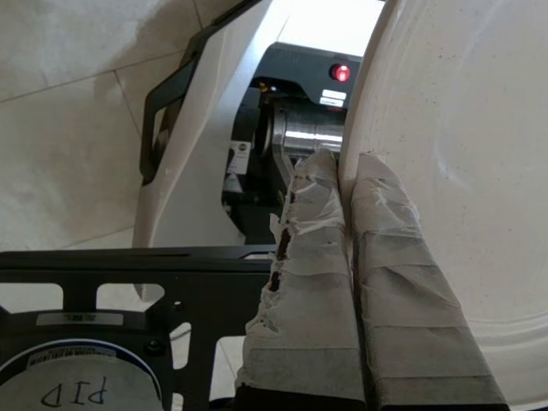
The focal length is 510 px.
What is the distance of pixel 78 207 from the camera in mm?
1080

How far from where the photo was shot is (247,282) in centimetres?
27.9

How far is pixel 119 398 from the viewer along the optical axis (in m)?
0.231

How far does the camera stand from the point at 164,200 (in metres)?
0.847

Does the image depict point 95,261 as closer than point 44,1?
Yes

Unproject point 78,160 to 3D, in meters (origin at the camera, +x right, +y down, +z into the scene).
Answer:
(-0.387, -0.090, 1.031)

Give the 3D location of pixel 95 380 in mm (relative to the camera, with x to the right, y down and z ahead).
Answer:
(-80, 78, 232)

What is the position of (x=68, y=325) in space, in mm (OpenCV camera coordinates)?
(-99, 58, 251)

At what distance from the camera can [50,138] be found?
1.000m

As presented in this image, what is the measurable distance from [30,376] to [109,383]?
3.4 cm

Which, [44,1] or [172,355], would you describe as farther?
[44,1]

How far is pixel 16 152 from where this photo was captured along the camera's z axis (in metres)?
1.001

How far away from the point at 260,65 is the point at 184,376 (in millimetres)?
577

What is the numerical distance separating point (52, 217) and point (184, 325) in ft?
2.921

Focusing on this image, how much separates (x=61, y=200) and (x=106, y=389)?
0.914 meters

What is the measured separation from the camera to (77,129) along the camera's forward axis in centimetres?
100.4

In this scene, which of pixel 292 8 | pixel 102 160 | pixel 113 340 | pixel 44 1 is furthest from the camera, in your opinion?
pixel 102 160

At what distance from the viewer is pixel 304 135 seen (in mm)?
875

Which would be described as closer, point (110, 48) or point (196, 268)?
point (196, 268)

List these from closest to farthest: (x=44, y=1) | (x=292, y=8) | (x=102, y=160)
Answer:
(x=292, y=8), (x=44, y=1), (x=102, y=160)

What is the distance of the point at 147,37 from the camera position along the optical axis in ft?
3.120

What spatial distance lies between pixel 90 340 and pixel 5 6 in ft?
2.736

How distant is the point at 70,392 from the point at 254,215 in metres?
0.740
